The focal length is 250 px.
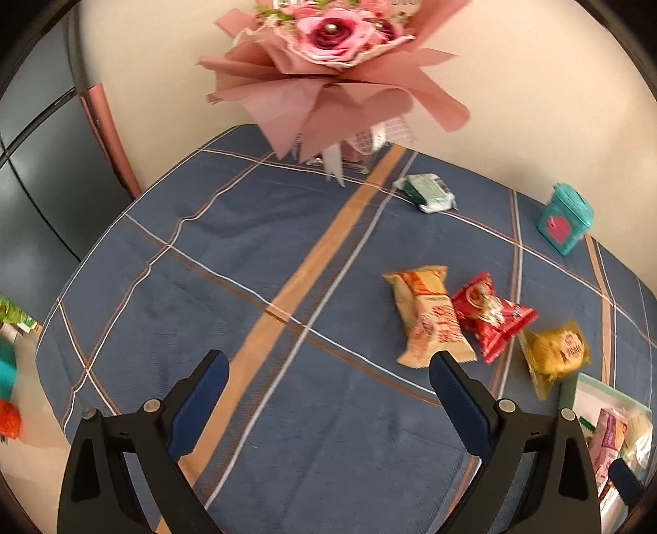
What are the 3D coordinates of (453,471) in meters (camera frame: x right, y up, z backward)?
(0.107, -0.160, -0.148)

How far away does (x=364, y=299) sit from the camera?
0.24 m

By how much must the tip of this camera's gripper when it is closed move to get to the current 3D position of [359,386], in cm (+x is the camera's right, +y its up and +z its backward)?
(2.7, -5.3, -6.7)

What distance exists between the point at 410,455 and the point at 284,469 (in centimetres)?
10.3

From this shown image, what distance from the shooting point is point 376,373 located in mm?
204

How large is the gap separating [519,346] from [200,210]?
1.477 ft

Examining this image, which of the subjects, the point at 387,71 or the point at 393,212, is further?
the point at 393,212

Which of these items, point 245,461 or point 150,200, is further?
point 150,200

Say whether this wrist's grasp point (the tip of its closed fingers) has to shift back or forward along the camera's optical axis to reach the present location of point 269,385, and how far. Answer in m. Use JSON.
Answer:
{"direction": "forward", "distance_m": 0.069}

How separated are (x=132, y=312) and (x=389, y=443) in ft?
1.03

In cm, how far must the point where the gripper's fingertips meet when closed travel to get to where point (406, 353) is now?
9.0

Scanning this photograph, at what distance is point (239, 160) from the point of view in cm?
40.9

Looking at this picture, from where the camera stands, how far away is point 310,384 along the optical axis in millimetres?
200

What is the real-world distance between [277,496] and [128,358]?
0.21m

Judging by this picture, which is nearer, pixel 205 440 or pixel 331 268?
pixel 205 440

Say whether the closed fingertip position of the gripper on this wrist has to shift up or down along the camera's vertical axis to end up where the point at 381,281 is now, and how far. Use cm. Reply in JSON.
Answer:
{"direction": "up", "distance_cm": 3.6}

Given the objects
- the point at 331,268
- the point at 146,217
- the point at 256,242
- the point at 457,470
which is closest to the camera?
the point at 457,470

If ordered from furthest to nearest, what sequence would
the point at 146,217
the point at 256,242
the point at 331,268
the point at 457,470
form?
the point at 146,217, the point at 256,242, the point at 331,268, the point at 457,470

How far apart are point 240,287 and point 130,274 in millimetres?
186

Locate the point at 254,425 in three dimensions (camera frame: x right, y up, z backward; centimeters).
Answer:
(-6.1, -12.0, -18.1)

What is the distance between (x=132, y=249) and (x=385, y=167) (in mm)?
423

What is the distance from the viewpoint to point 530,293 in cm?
23.2

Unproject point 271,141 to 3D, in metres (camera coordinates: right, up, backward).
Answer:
(-0.061, 0.153, -0.237)

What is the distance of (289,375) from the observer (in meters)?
0.20

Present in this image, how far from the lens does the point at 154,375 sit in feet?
0.66

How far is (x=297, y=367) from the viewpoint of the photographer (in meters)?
0.21

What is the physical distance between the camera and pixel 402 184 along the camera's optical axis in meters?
0.32
